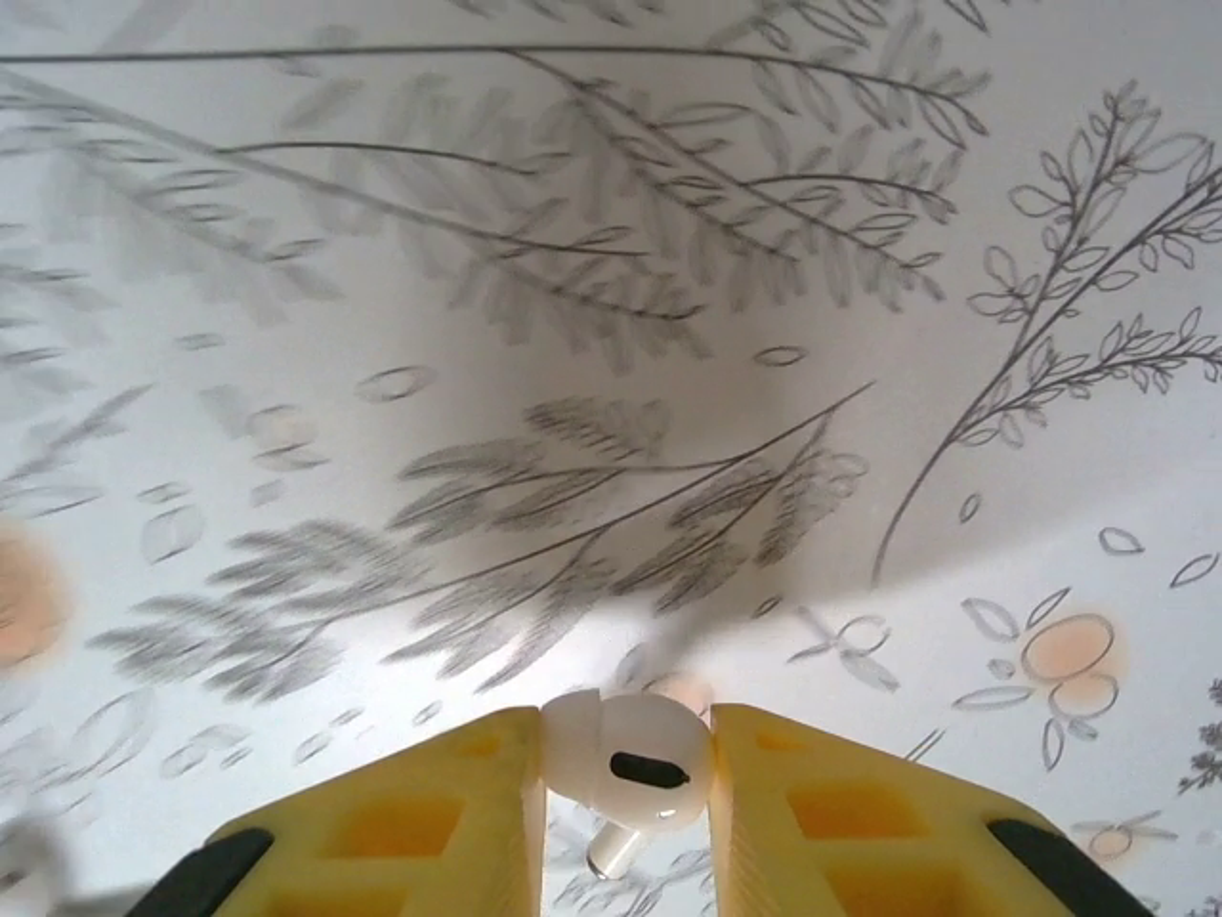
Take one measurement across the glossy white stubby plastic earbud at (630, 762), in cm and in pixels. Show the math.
Real size ≈ 1.8 cm
Opposite edges: (592, 690), (666, 830)
Apparent size = √((666 - 592)² + (830 - 690)²) = 158 px
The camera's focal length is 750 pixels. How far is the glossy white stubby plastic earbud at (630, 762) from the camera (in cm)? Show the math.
Distance = focal length × real size / apparent size = 750 × 1.8 / 158 = 8.5 cm
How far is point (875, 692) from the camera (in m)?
0.111
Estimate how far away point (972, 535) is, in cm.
10.0
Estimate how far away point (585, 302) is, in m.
0.088
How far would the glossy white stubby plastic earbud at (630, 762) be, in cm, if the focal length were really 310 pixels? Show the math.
Distance = focal length × real size / apparent size = 310 × 1.8 / 158 = 3.5 cm
